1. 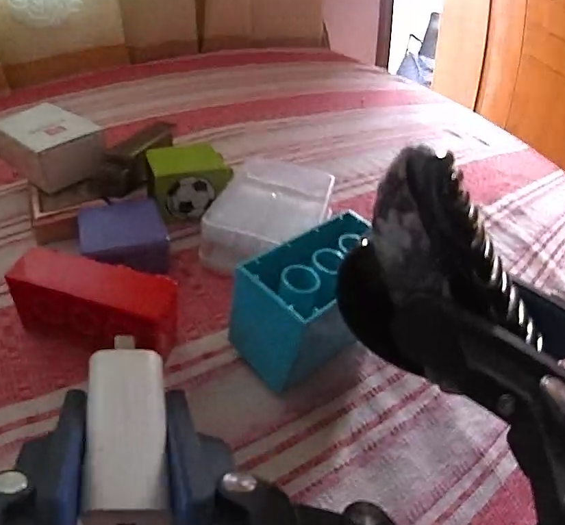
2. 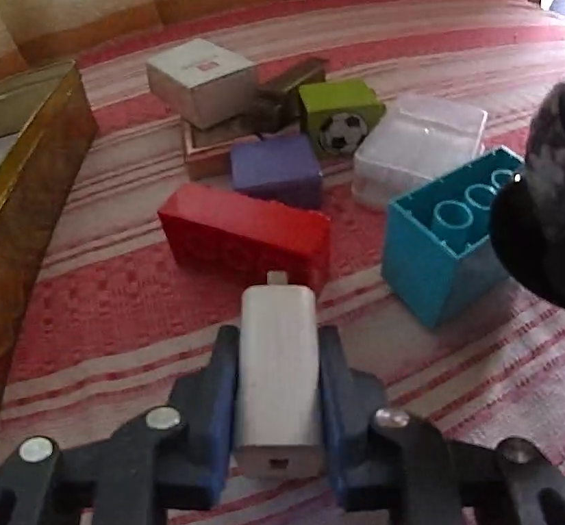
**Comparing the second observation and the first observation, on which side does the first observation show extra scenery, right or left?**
right

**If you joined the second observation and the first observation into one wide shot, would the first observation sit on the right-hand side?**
yes

